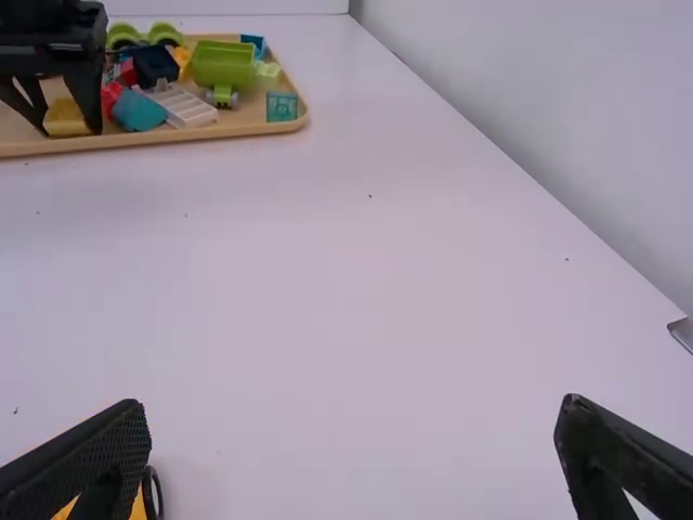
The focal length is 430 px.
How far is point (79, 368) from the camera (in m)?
0.239
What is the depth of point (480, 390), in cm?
25.7
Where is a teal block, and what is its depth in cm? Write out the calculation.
Position in the image: (283, 105)
Edges: (266, 107), (297, 107)
Span in the image = 297 - 266 = 31 px
Actual span ≈ 3.3 cm
Distance from the camera = focal length × actual span / span in the image = 430 × 3.3 / 31 = 45.8 cm
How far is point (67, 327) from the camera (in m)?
0.257
